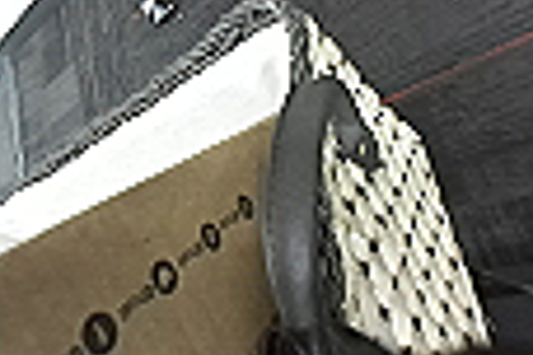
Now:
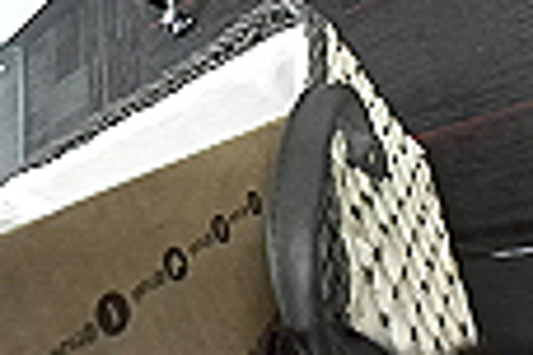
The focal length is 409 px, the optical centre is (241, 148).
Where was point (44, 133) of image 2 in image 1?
[40, 136]
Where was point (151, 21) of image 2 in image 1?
[133, 11]
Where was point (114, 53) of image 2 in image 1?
[101, 48]
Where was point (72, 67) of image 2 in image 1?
[61, 67]
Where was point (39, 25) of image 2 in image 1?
[25, 30]
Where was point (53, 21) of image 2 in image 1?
[38, 23]
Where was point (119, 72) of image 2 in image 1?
[107, 66]
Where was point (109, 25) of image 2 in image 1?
[93, 21]
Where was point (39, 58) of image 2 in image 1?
[28, 62]
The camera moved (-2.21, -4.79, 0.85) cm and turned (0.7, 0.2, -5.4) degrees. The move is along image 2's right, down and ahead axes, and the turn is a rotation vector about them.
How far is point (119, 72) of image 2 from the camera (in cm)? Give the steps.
In image 1: (107, 66)
Lens distortion: small
Without the rotation = (107, 66) rotated by (-0.7, -0.2, 5.4) degrees = (114, 59)
Parallax in y = 59 − 72 = -13 px
Pixels from centre = 59 − 148 = -89 px
Depth = (focal length × move down − pixels from centre × move ahead) / parallax = (409 × (-4.79) − (-89) × 0.85) / (-13) = (-1959.11 − (-75.65)) / (-13) = -1883.46 / (-13) = 144.9 cm
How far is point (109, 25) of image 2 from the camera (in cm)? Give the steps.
In image 1: (93, 21)
Lens distortion: small
Without the rotation = (93, 21) rotated by (-0.7, -0.2, 5.4) degrees = (104, 13)
Parallax in y = 13 − 25 = -12 px
Pixels from centre = 13 − 148 = -135 px
Depth = (focal length × move down − pixels from centre × move ahead) / parallax = (409 × (-4.79) − (-135) × 0.85) / (-12) = (-1959.11 − (-114.75)) / (-12) = -1844.36 / (-12) = 153.7 cm
